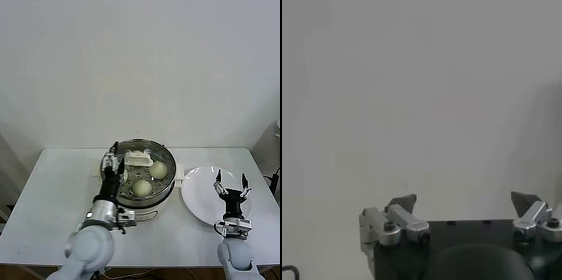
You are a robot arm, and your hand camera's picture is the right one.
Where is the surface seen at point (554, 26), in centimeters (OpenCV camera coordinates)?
(34.2, -29.6, 61.1)

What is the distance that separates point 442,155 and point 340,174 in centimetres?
21.0

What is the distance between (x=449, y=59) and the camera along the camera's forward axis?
0.573 meters

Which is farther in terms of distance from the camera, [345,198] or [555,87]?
[555,87]

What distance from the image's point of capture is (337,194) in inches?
20.47

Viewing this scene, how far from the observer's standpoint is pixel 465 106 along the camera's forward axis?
56.5cm

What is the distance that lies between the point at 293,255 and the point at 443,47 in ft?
1.704

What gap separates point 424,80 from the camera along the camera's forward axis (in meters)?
0.562

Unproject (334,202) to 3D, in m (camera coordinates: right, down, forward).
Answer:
(-0.168, 0.124, 0.517)

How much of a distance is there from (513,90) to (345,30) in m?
0.395

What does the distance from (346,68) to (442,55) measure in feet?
0.677

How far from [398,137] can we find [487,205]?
0.244 metres

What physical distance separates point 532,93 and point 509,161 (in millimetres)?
177

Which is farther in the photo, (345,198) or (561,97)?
(561,97)

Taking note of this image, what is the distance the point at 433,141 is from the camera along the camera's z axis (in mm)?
549

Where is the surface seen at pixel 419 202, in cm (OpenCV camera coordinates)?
(-0.2, 13.0, 53.1)

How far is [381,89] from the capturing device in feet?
1.809

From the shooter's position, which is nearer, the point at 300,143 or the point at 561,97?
the point at 300,143

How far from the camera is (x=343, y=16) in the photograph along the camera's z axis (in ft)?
1.835

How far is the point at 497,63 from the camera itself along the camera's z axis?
583 mm

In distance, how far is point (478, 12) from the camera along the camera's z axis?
1.943 ft
